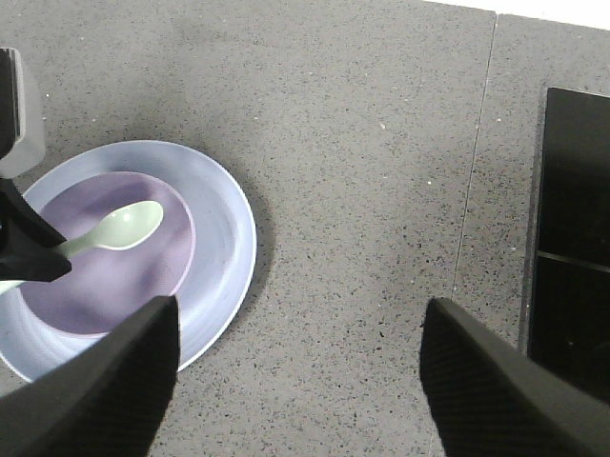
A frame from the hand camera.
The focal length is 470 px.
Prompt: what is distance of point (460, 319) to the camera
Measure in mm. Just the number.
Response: 105

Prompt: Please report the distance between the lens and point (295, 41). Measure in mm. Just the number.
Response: 542

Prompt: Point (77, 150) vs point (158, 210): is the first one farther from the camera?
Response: yes

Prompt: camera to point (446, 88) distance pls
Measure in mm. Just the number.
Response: 499

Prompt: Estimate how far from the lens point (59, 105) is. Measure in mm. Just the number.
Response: 511

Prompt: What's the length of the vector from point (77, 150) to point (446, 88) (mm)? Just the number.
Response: 384

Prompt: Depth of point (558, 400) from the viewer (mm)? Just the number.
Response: 75

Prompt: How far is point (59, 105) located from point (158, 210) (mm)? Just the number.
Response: 227

